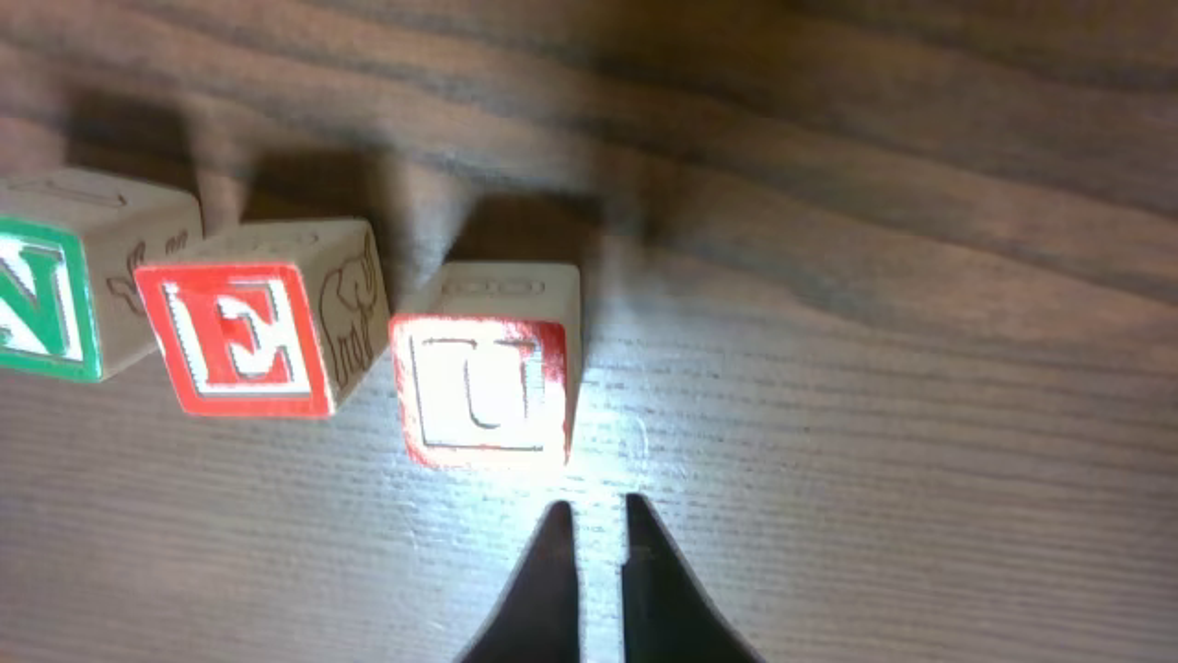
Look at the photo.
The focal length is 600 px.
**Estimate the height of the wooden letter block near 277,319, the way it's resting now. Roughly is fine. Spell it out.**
Three centimetres.

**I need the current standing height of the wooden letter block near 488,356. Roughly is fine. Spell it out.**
Three centimetres.

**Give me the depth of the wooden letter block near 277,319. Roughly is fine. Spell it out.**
Ten centimetres.

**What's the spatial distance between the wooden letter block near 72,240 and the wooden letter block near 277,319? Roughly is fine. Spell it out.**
Three centimetres.

